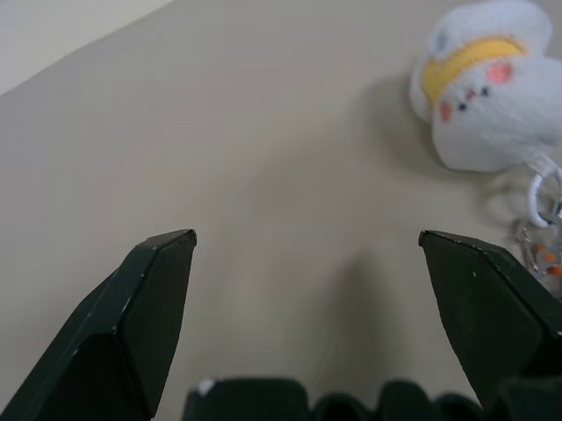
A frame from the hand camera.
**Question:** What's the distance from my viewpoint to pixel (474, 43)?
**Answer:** 4.8 inches

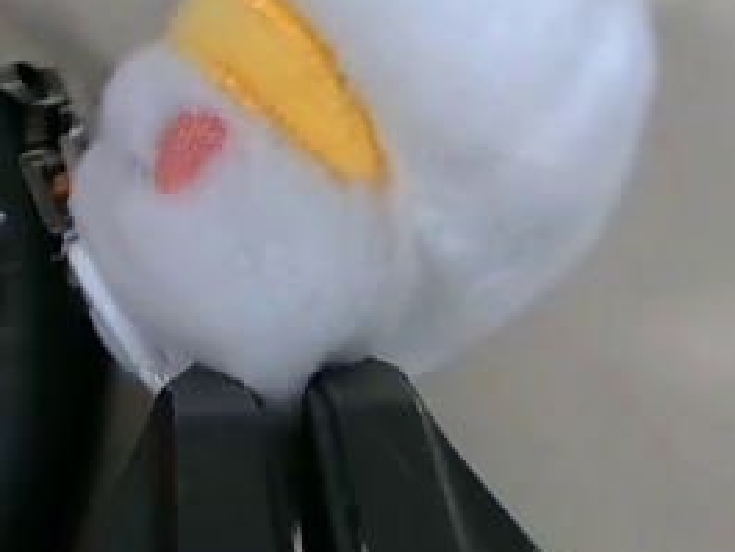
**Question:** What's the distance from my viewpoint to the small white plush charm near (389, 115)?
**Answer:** 3.6 inches

